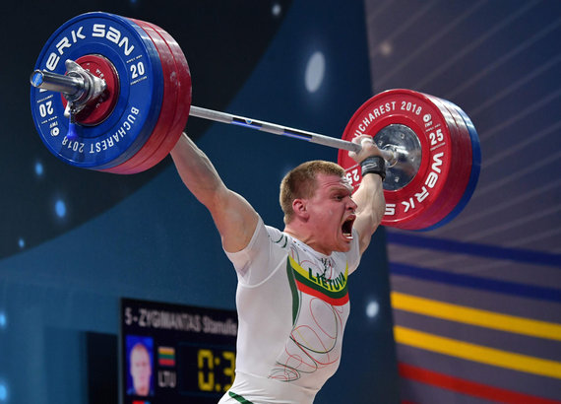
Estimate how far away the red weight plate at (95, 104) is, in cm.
558.6
